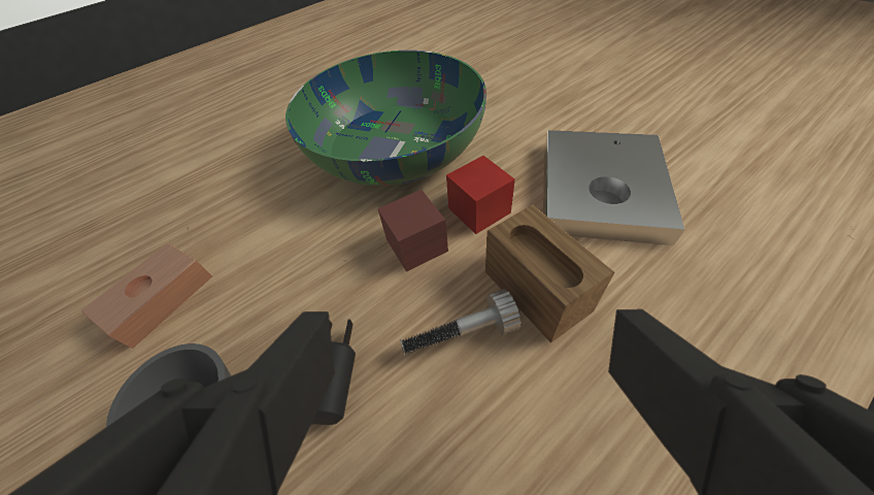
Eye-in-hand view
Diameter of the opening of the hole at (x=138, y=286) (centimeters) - 1.6 centimetres
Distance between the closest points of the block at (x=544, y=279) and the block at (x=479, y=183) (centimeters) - 2.9 centimetres
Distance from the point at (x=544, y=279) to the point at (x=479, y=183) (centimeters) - 8.9 centimetres
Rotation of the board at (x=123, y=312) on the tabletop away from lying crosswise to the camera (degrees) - 59 degrees
